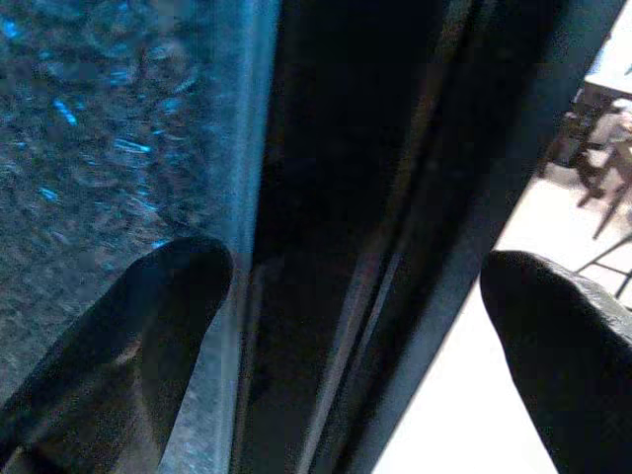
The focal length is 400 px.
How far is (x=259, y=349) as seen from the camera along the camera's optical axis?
0.13 meters

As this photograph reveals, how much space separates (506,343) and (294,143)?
0.215 ft

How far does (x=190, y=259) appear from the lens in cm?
7.8

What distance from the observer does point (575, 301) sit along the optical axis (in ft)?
0.23

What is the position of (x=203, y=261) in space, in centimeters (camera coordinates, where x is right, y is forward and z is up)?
(-2.3, 8.2, -0.6)

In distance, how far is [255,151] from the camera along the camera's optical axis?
0.287 ft

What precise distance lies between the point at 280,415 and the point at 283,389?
1.6 cm

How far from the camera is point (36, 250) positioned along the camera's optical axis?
0.336 ft

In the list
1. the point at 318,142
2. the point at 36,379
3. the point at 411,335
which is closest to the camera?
the point at 36,379

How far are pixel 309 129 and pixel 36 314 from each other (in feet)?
0.32

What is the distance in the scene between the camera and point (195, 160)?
0.09m

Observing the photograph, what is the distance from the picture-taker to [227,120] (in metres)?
0.08

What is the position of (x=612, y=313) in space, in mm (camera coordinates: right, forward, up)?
(51, 67, -14)

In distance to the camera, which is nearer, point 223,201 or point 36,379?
point 36,379

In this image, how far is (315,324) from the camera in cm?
12.1

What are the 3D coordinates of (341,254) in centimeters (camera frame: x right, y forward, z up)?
(0.7, 10.5, -0.5)

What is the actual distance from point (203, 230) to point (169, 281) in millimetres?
31

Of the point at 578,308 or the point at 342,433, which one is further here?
the point at 342,433

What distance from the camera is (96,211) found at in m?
0.10

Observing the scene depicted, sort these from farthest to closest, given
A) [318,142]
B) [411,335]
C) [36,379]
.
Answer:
1. [411,335]
2. [318,142]
3. [36,379]

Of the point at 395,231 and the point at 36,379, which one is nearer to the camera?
the point at 36,379

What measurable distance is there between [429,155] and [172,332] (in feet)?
0.21
